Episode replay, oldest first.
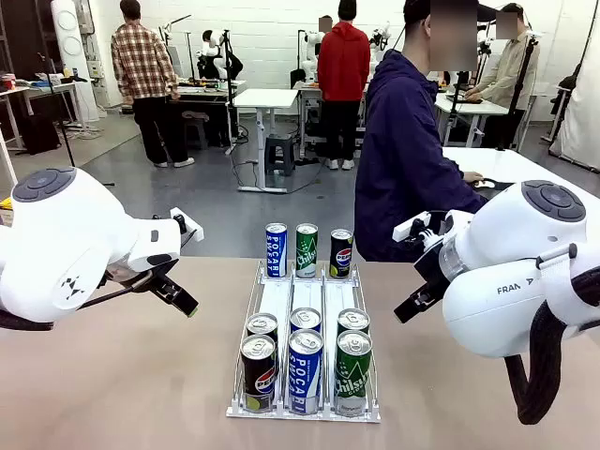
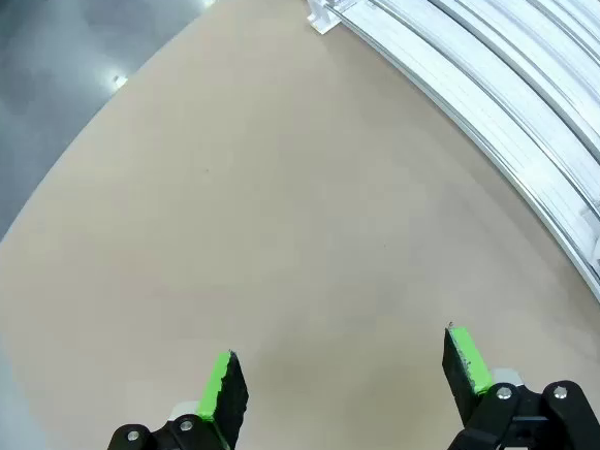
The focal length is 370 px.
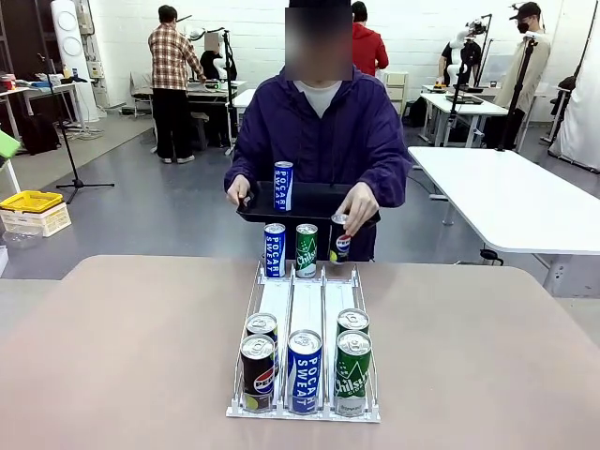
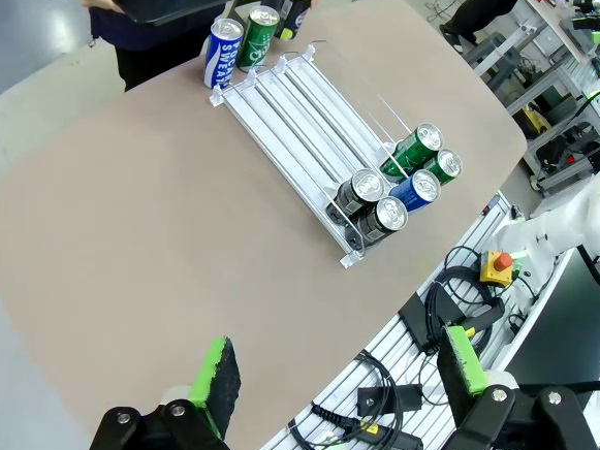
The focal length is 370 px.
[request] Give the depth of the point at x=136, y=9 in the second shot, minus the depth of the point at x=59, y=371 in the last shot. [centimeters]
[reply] 98.8
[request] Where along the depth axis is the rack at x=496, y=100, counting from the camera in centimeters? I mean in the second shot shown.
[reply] 22.7
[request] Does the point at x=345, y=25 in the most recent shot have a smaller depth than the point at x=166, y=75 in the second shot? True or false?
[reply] false
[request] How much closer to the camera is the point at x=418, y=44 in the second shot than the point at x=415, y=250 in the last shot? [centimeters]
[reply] 42.0
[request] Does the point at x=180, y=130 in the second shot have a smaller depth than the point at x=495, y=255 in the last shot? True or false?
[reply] true
